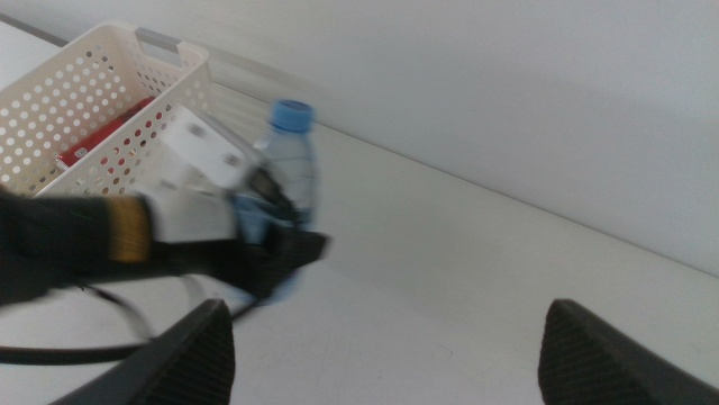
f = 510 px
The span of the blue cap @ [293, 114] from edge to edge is 0.027 m.
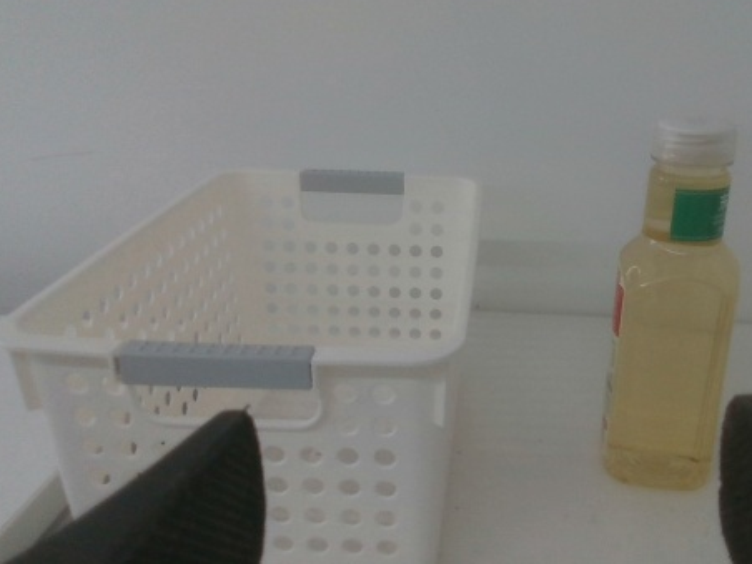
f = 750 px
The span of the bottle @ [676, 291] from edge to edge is 0.059 m.
